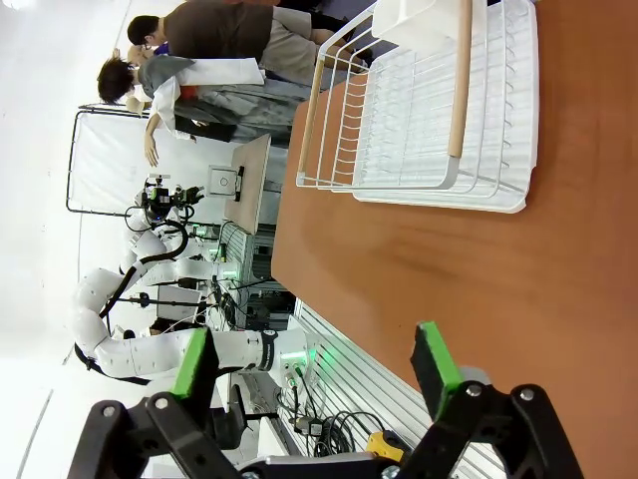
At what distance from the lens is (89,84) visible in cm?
287.6

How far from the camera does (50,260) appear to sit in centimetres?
298.4

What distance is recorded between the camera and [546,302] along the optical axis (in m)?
0.359

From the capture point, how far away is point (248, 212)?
7.478ft

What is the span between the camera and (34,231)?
286.8cm

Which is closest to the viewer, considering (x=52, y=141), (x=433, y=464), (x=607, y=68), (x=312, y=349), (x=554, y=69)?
(x=433, y=464)

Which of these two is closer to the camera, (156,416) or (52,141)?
(156,416)

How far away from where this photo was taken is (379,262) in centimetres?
67.9

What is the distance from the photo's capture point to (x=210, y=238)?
315.1cm

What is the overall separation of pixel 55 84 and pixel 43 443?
133.81 inches

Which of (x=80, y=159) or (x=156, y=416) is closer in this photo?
(x=156, y=416)

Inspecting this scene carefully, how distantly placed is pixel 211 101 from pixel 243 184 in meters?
0.817

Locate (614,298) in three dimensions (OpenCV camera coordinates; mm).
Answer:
(305, 55, 281)

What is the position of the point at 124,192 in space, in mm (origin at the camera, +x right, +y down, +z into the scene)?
(-1899, -522, 3137)

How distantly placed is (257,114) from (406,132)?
4.936ft

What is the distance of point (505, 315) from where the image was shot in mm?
411

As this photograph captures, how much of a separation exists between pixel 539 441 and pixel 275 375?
1090mm

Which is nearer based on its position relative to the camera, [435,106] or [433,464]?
[433,464]

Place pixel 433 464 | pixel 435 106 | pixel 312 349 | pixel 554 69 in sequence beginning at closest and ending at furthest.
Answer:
pixel 433 464, pixel 554 69, pixel 435 106, pixel 312 349

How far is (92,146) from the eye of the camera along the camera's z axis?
2.934 m

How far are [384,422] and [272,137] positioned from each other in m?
1.866

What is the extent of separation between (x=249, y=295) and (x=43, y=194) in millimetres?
2570

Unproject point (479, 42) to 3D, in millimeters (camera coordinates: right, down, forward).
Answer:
(248, -314, 457)
